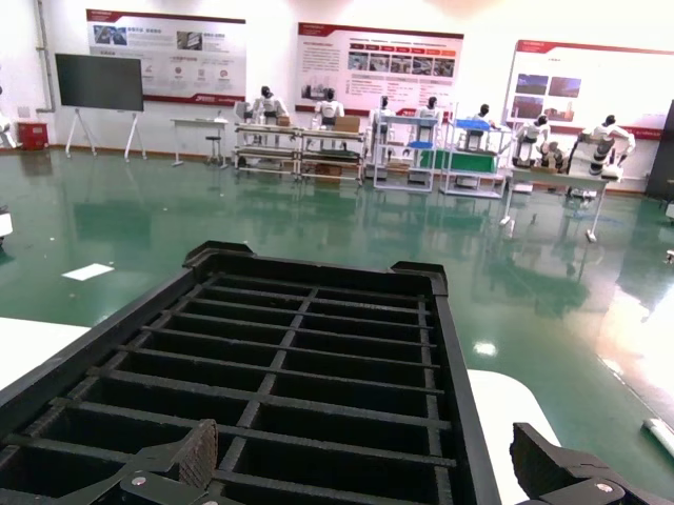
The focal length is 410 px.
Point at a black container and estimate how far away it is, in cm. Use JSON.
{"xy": [315, 367], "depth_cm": 39.5}
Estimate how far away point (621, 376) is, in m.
2.066
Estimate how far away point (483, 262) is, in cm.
348.7
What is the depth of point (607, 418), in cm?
174.5
